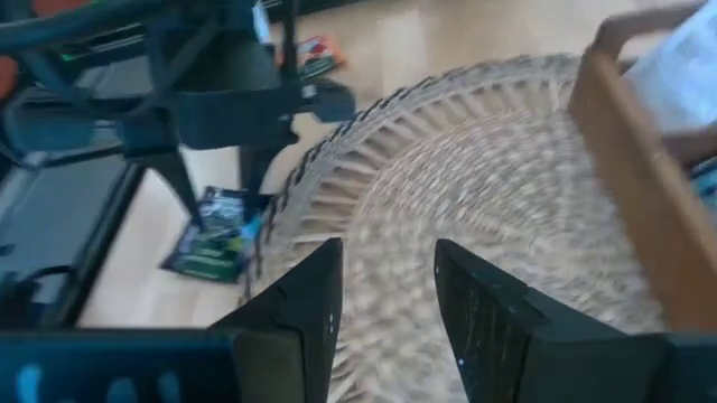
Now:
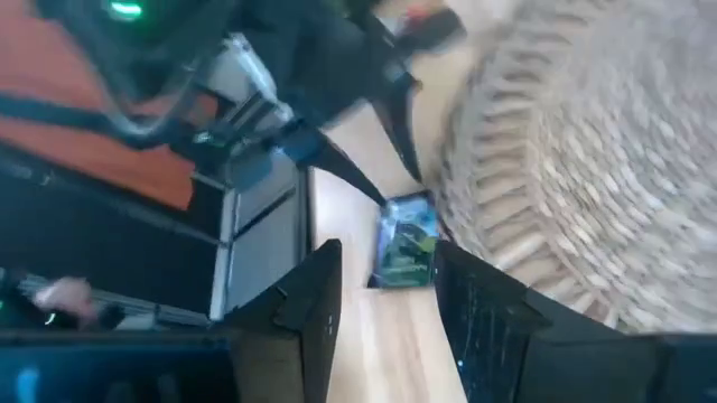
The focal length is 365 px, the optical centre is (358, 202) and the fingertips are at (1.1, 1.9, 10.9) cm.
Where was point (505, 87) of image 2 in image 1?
[361, 149]
